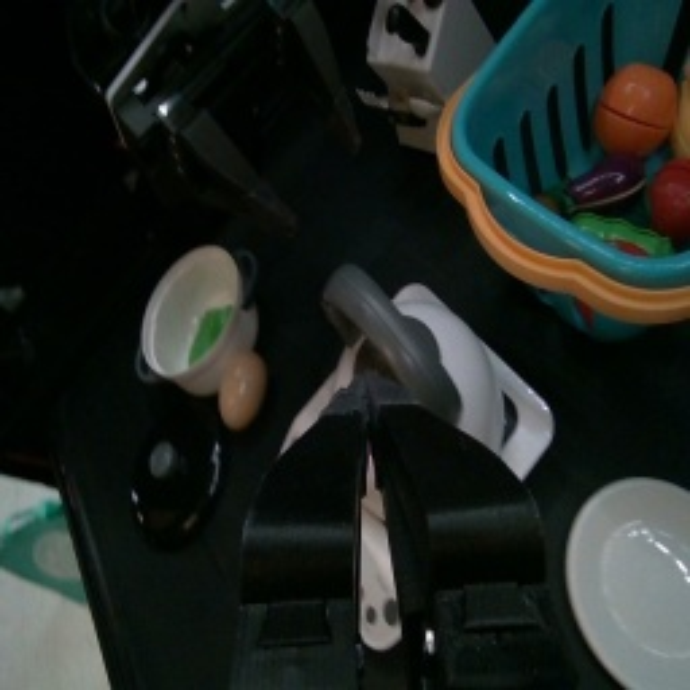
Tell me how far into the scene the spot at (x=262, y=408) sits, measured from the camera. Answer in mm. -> Approximately 432 millimetres.
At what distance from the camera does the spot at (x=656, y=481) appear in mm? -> Its depth is about 272 millimetres.
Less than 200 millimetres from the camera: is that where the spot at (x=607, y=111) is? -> No.
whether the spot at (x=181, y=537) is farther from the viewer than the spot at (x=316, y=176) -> No.
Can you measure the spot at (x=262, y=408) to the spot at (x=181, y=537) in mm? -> Around 121 millimetres, point to point.
